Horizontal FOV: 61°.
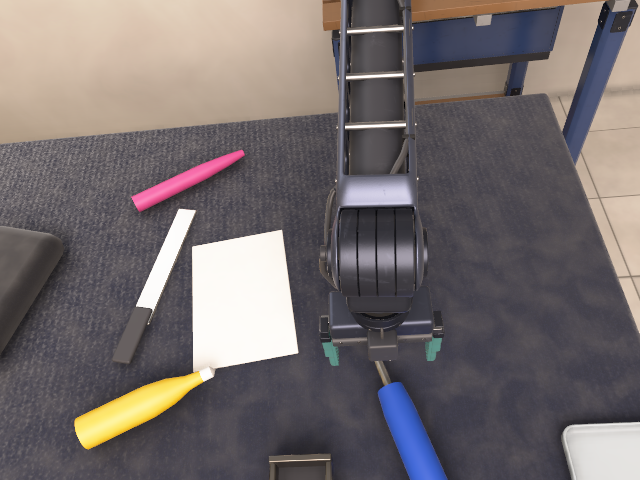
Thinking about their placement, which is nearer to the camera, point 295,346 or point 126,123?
point 295,346

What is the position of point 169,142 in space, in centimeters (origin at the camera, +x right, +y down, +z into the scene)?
(-29.0, -18.8, 104.6)

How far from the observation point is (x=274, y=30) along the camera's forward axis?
1.818 meters

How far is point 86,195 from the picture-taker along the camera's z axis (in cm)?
98.8

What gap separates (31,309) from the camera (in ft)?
2.804

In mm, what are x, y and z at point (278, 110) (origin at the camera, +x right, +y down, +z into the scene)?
(-160, -500, 2097)

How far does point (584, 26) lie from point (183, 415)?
1.794m

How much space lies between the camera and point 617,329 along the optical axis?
0.726m

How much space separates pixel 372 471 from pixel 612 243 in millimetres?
1322

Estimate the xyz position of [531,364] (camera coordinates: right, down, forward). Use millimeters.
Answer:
(277, 163, 712)

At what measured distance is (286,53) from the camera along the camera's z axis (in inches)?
74.44

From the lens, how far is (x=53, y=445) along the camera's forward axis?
72.2cm

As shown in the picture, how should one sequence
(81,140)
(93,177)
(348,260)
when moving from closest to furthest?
(348,260), (93,177), (81,140)

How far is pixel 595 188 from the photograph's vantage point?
178.1 cm

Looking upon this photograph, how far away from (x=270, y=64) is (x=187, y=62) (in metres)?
0.293

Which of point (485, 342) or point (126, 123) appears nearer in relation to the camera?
point (485, 342)

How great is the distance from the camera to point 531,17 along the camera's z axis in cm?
137.1

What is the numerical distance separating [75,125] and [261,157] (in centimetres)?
147.6

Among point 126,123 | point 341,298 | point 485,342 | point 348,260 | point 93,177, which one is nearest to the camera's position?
point 348,260

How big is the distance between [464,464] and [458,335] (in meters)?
0.169

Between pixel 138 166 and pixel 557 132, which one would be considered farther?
pixel 138 166

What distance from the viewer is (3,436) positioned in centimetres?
73.8

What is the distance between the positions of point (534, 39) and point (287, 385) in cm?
116.7
